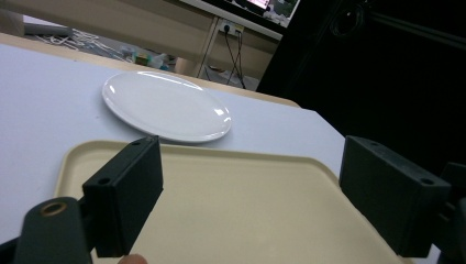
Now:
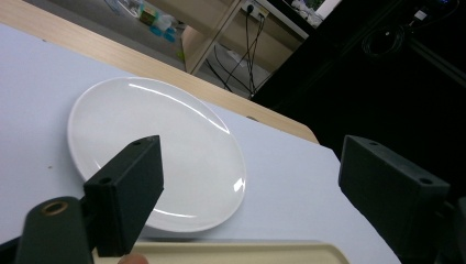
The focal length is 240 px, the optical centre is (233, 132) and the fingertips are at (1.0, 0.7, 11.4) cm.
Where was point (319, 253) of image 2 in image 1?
[303, 165]
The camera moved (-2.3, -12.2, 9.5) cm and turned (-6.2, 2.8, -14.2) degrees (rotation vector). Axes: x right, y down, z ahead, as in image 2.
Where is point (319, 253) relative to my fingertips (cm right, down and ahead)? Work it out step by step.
Same point in image 1: (303, 165)
Lens distortion: small
Without the rotation = (303, 165) rotated by (6.2, -2.8, 14.2) degrees = (283, 153)
Disparity in y = 153 - 253 = -100 px
Pixels from centre = 153 - 132 = 21 px
Depth = (focal length * move down - pixels from centre * move ahead) / disparity = (240 * (-12.2) - 21 * 9.5) / (-100) = (-2928 - 199.5) / (-100) = -3127.5 / (-100) = 31.3 cm
Right of the camera: about 11.4 cm
Down from the camera: about 16.0 cm
Offset = (right, down, depth) - fingertips = (11.4, 16.0, 31.3) - (1.0, 0.7, 11.4) = (10.4, 15.3, 19.9) cm
Between the fingers? no
